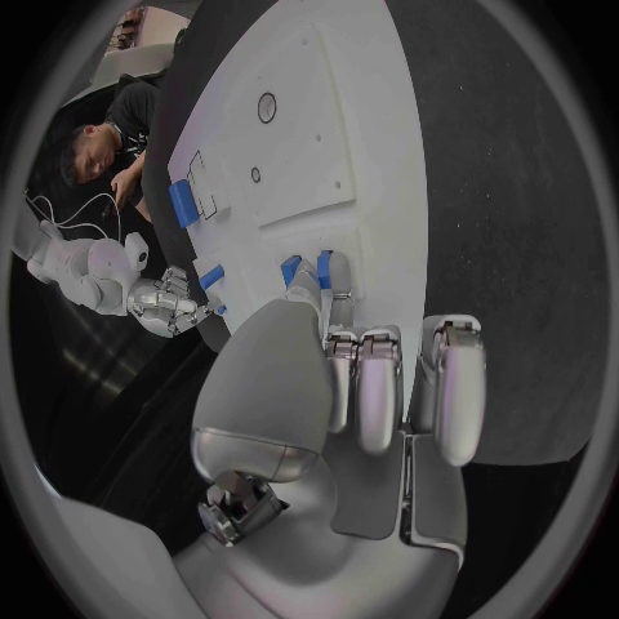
### Can you measure the point at (246, 145) to the small blue peg near (289, 270) (inches)?
approximately 4.2 inches

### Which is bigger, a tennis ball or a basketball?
A basketball

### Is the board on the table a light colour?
Yes, the board is white or pale grey.

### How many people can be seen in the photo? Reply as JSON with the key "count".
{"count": 1}

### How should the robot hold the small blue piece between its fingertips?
Pinch it gently but firmly between the fingertips so that it doesn't slip or tilt.

